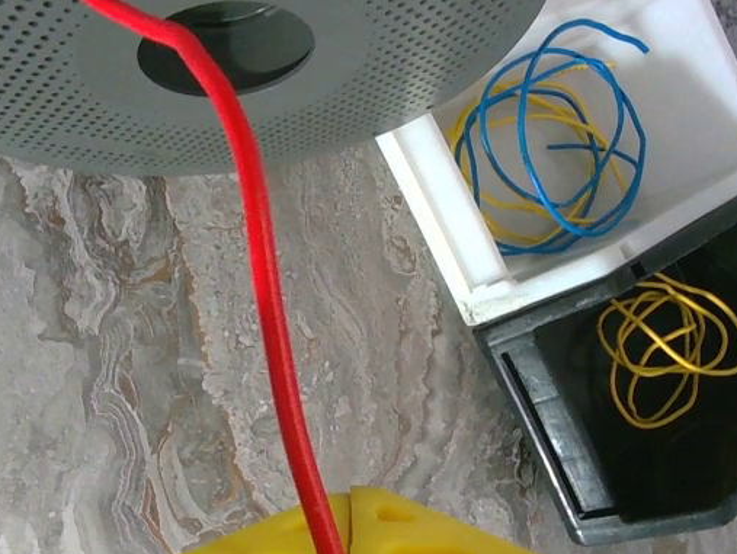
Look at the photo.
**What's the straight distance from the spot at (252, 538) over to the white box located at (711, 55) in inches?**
13.3

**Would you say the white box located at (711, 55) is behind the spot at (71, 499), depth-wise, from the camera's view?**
Yep

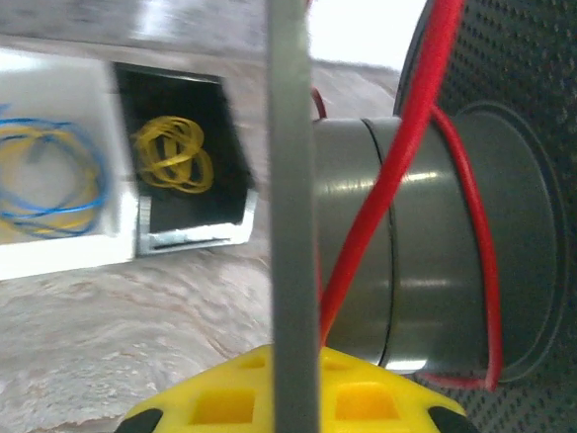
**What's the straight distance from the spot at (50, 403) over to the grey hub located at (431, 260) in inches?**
13.2

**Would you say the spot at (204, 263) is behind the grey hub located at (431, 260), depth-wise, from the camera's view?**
Yep

